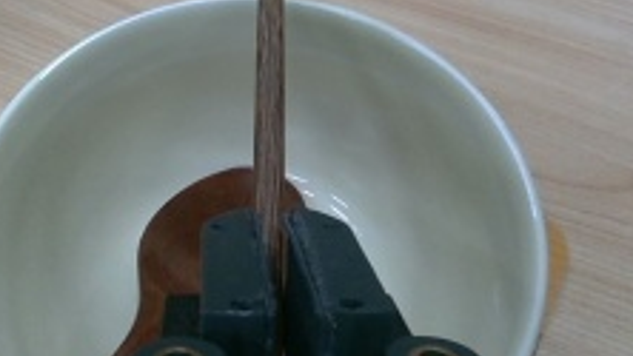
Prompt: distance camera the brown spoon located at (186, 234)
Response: Around 6.2 in.

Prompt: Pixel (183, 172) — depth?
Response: 7.1 in.

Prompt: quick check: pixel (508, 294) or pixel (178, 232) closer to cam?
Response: The nearer one is pixel (508, 294).

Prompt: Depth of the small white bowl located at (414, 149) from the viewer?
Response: About 6.4 in from the camera.

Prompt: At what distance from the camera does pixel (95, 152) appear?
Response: Roughly 6.2 in.

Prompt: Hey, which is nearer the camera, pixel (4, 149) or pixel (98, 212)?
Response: I'd say pixel (4, 149).

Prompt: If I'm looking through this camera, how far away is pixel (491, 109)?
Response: About 5.6 in.

